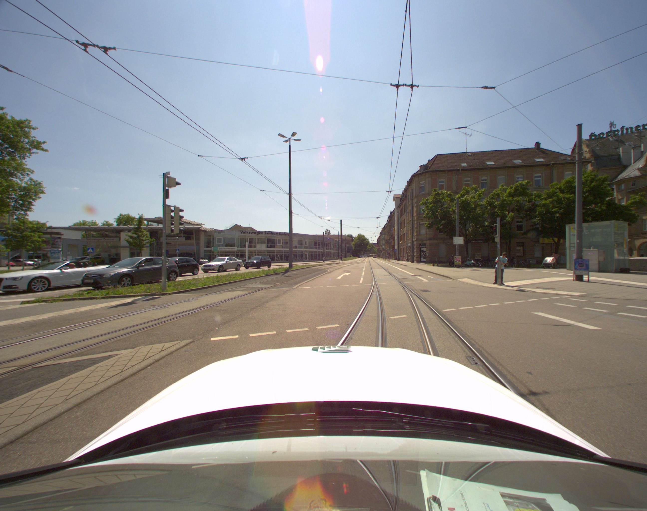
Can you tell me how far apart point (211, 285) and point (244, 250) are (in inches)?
1726

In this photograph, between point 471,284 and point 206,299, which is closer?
point 206,299

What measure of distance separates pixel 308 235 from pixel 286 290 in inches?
2145

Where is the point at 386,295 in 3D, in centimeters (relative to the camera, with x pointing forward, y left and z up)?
(932, -223, -158)

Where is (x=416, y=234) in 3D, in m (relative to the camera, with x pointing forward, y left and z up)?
(42.55, -15.51, 3.47)

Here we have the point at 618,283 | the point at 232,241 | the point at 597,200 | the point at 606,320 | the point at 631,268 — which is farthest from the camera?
the point at 232,241

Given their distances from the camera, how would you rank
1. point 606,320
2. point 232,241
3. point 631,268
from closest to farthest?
point 606,320, point 631,268, point 232,241

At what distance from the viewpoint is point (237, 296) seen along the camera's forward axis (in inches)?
363

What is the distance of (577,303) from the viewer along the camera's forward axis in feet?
26.4

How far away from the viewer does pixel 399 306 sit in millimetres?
7478

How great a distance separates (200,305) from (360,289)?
6572 millimetres

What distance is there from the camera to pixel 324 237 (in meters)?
73.0

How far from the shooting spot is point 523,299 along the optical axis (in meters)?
8.71

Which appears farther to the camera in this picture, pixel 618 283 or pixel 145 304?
pixel 618 283

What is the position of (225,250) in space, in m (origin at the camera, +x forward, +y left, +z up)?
(51.72, 21.91, 0.71)

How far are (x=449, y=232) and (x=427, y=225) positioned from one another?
3.25 m

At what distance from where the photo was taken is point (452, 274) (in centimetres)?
1938

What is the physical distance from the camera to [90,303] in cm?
762

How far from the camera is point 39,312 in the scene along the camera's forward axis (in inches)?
250

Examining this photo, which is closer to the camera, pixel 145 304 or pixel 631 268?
pixel 145 304

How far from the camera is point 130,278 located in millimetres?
11598

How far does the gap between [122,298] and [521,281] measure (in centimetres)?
1968

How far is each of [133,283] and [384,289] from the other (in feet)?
39.5
